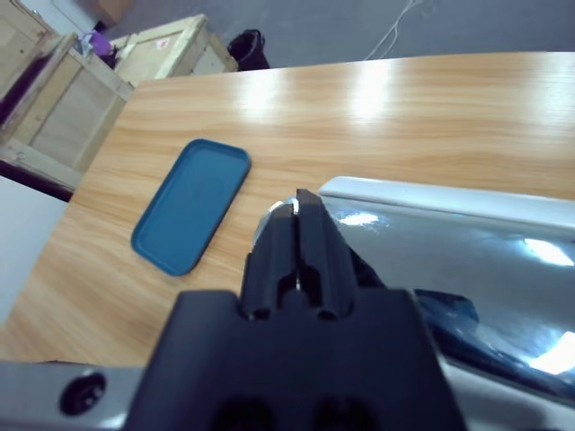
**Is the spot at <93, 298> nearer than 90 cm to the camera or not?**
Yep

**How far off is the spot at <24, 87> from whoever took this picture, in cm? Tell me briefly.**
Along the camera's viewing axis, the spot at <24, 87> is 92.3 cm out.

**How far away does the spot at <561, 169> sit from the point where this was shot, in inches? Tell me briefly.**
Along the camera's viewing axis, the spot at <561, 169> is 10.5 in out.

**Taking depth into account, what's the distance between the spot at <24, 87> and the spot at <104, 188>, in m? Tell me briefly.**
From the spot at <24, 87> to the spot at <104, 188> it is 0.794 m.

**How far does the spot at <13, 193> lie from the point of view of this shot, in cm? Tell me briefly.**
The spot at <13, 193> has a depth from the camera of 60.5 cm.

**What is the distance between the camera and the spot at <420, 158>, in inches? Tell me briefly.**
The camera is separated from the spot at <420, 158> by 13.0 in.

